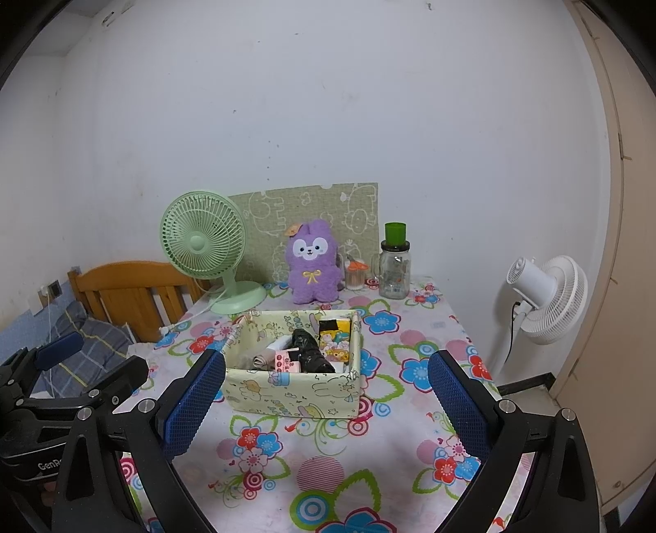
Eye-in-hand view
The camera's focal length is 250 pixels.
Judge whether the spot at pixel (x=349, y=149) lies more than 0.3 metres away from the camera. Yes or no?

Yes.

